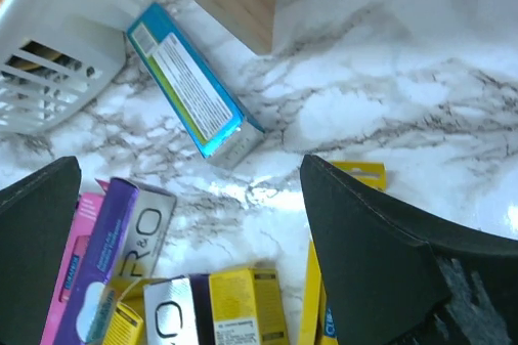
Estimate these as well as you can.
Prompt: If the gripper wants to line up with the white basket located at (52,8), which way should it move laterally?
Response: left

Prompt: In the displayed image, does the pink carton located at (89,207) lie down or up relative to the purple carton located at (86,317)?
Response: up

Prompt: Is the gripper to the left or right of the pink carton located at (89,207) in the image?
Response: right

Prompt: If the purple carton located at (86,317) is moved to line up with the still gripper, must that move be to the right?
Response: yes

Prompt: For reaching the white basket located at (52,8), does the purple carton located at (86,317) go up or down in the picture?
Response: up

